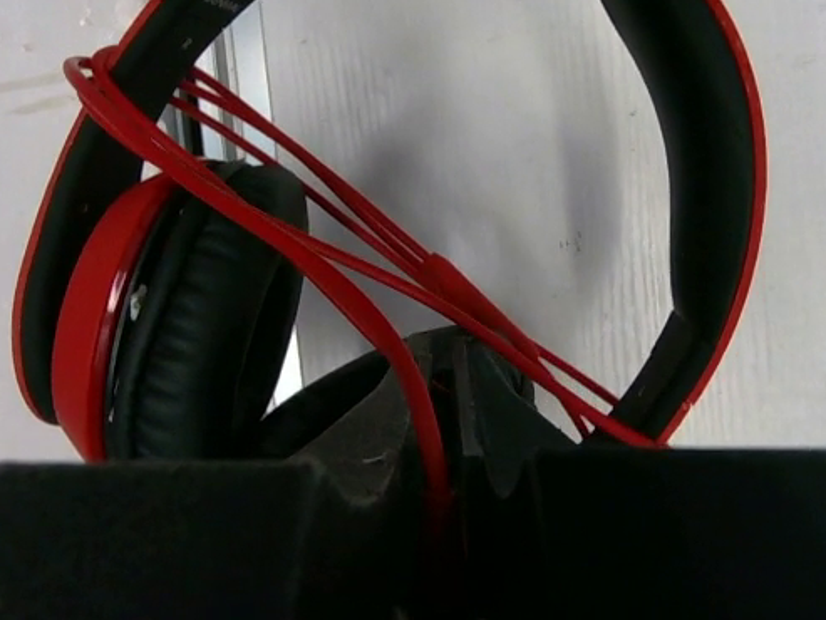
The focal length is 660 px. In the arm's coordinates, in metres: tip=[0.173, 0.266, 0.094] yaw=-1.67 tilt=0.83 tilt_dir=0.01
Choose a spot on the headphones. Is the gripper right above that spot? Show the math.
Headphones: pixel (156, 309)
Where the gripper would land: (456, 303)
Error right in the image ≈ -0.057 m
Error up in the image ≈ 0.006 m
Image right, in the arm's axes = (cos(yaw), sin(yaw)) = (cos(-1.67), sin(-1.67)) = (-0.099, -0.995)
Image up, in the arm's axes = (-sin(yaw), cos(yaw)) = (0.995, -0.099)
Move = error right · image right + error up · image up = -0.057 · (-0.099, -0.995) + 0.006 · (0.995, -0.099) = (0.012, 0.056) m
Target = tip + move = (0.173, 0.266) + (0.012, 0.056) = (0.185, 0.322) m
Distance to move = √(0.012² + 0.056²) = 0.057 m
Lined up (within 0.02 m)? 0.057 ≥ 0.02, so no
